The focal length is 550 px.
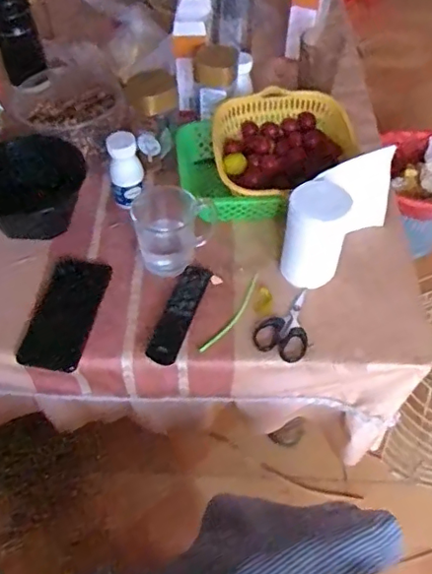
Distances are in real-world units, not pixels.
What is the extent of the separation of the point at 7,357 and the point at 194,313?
231mm

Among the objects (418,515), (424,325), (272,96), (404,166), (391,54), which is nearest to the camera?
(424,325)

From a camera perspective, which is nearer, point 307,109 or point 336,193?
point 336,193

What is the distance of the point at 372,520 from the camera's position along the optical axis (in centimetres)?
53.9

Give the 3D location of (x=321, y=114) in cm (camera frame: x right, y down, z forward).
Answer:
(15.8, -25.9, 83.4)

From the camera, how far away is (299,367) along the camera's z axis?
0.668 metres

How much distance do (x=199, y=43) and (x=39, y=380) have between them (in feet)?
1.810

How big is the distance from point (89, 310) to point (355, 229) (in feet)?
1.265

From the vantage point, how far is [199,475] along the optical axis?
1.054 meters

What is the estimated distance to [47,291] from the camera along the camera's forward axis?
0.713m

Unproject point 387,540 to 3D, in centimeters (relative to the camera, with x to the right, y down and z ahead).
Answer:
(16.0, 23.7, 52.3)

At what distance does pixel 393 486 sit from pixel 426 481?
0.058m

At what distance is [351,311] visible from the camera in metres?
0.713

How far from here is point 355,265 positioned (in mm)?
760

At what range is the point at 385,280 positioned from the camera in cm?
75.1

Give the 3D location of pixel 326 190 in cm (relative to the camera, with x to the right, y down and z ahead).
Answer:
(12.9, -11.2, 64.6)

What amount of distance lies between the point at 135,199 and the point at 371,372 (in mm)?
399

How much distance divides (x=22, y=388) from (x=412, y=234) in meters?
0.906

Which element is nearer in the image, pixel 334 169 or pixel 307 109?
pixel 334 169

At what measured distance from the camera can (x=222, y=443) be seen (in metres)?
1.058

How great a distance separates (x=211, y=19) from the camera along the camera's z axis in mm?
914

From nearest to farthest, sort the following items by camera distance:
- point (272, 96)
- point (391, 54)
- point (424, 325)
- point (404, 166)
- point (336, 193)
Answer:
1. point (336, 193)
2. point (424, 325)
3. point (272, 96)
4. point (404, 166)
5. point (391, 54)
